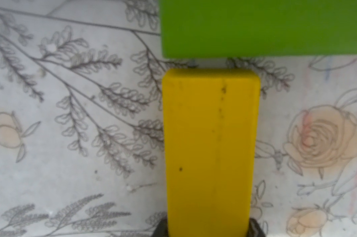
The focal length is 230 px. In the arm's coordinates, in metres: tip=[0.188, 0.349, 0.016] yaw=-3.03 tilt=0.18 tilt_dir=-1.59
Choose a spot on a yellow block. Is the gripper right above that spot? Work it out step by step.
Yellow block: at (211, 146)
Spot straight below the gripper: (208, 231)
Offset right in the picture ≈ 0.000 m
Offset up in the picture ≈ 0.042 m
Picture right, in the arm's axes = (cos(yaw), sin(yaw)) = (cos(-3.03), sin(-3.03)) = (-0.994, -0.111)
Picture up, in the arm's axes = (-sin(yaw), cos(yaw)) = (0.111, -0.994)
Move = offset right · picture right + offset up · picture up = 0.000 · (-0.994, -0.111) + 0.042 · (0.111, -0.994) = (0.005, -0.042) m
New position = tip + move = (0.188, 0.349) + (0.005, -0.042) = (0.193, 0.307) m
Distance to move = √(0.005² + (-0.042)²) = 0.042 m
Lined up (within 0.02 m)? 0.042 ≥ 0.02, so no
